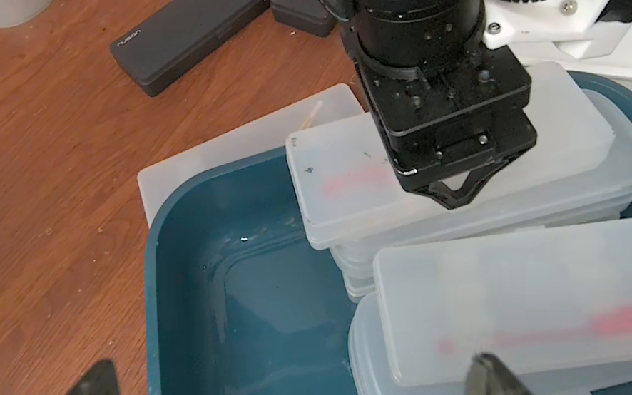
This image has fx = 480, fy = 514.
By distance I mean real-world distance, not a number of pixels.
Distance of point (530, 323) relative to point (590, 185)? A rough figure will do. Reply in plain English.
Looks like 3 inches.
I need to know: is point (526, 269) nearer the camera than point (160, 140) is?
Yes.
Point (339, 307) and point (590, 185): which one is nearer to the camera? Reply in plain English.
I'd say point (590, 185).
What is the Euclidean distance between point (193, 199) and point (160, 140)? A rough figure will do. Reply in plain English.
I get 5 inches.
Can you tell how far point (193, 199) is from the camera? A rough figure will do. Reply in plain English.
I'd say 13 inches.
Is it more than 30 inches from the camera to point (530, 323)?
No.
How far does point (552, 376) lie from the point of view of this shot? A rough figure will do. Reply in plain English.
Around 11 inches.
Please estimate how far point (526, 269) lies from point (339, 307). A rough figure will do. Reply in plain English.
Roughly 5 inches.
